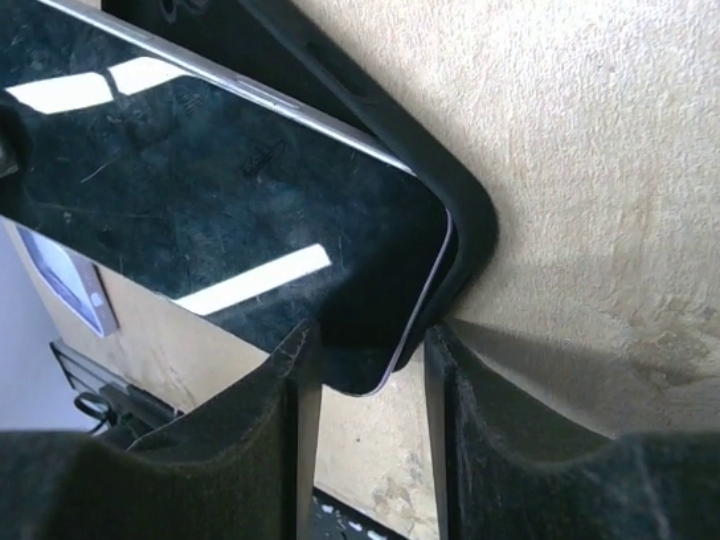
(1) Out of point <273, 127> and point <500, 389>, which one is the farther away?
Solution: My answer is point <273, 127>.
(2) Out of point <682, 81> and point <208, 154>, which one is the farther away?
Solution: My answer is point <208, 154>.
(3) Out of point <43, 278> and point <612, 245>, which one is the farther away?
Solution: My answer is point <43, 278>.
